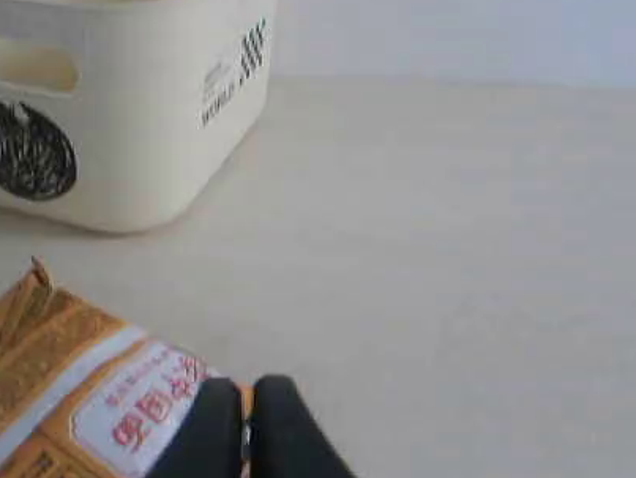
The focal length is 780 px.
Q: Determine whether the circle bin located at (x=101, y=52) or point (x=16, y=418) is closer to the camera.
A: Point (x=16, y=418)
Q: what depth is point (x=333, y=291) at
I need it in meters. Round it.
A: 0.44 meters
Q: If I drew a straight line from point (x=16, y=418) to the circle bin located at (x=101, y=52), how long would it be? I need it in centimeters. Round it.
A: 19 centimeters
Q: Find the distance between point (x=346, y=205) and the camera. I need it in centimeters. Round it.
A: 52 centimeters
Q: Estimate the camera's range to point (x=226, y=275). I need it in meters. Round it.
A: 0.44 meters
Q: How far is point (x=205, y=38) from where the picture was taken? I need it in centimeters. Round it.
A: 43 centimeters
